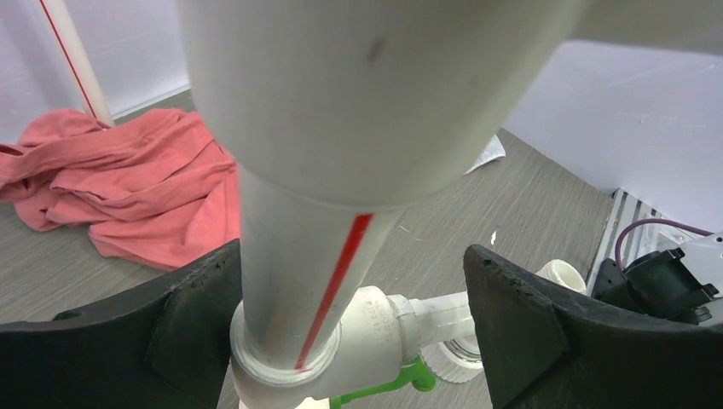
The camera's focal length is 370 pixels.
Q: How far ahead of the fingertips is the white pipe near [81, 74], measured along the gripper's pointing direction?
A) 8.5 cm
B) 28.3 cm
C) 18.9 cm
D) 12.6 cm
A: B
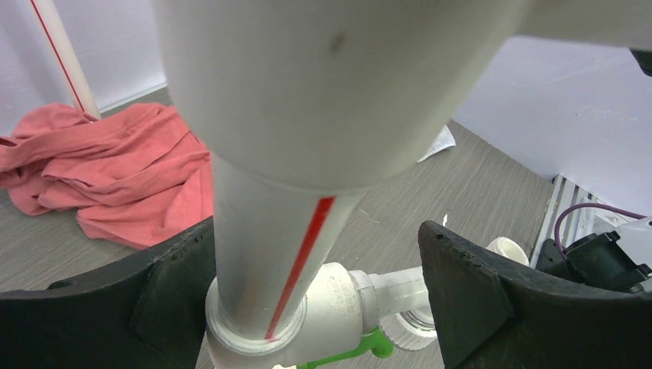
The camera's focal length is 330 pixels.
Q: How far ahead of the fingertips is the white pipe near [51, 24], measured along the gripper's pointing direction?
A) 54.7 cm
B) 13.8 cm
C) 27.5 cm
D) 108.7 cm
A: C
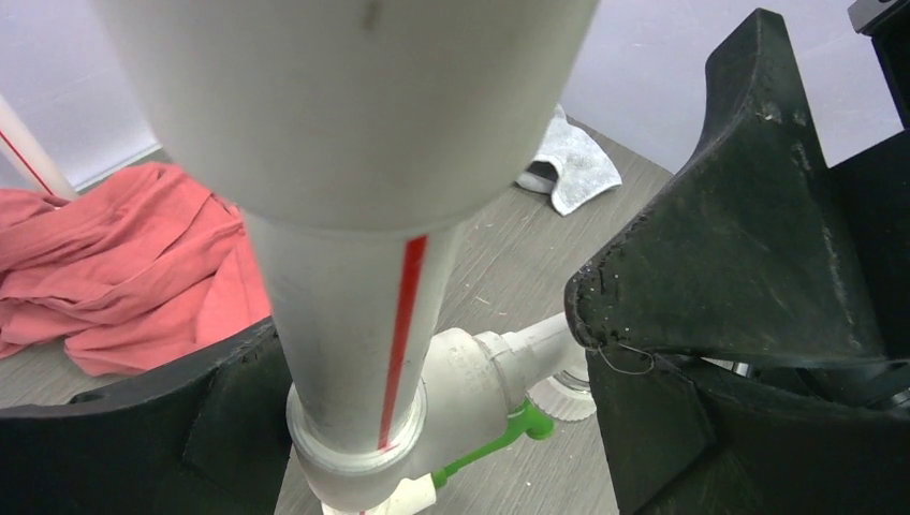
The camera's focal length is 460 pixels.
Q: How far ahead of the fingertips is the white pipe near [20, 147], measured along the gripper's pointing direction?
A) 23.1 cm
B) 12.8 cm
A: A
